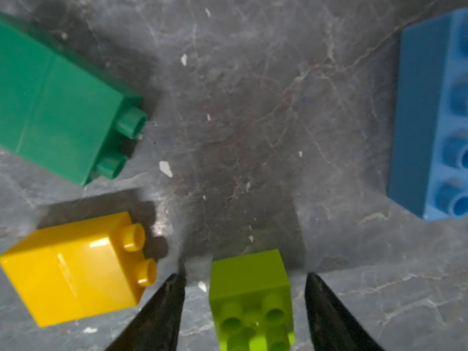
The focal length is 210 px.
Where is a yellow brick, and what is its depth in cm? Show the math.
Location: (78, 268)
Edges: (68, 224), (89, 316)
Span in the image = √((89 − 68)² + (316 − 224)²) = 94 px
Physical span ≈ 3.4 cm
Distance from the camera = focal length × physical span / span in the image = 210 × 3.4 / 94 = 7.6 cm
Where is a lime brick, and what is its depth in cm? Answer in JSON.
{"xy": [251, 287], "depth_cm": 8.1}
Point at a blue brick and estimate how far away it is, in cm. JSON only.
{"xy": [465, 112], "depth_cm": 6.2}
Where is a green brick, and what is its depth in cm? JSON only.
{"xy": [38, 95], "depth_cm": 5.9}
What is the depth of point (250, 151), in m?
0.084
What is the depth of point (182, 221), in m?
0.090
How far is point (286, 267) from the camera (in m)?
0.102
